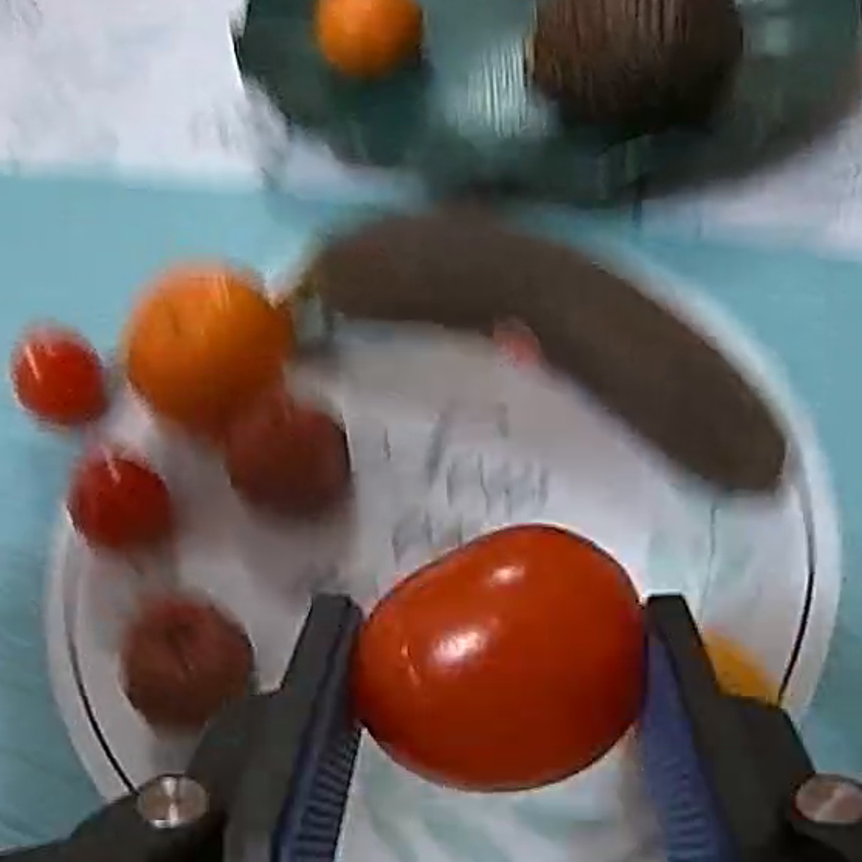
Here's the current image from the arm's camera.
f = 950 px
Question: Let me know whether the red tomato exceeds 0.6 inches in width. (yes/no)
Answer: Yes

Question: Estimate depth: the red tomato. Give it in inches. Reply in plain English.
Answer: The red tomato appears at a camera distance of 4.2 inches.

